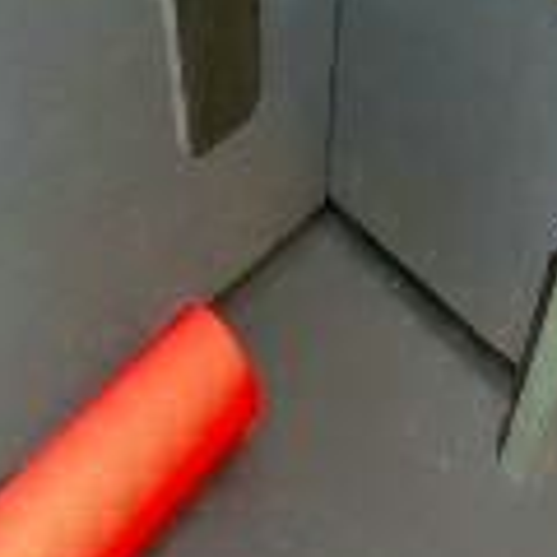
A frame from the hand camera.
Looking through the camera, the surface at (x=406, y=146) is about 397 millimetres away.
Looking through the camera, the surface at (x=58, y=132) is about 348 millimetres away.
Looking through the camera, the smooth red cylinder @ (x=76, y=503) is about 285 millimetres away.
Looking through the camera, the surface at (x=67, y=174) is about 349 millimetres away.
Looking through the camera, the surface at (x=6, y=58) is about 339 millimetres away.
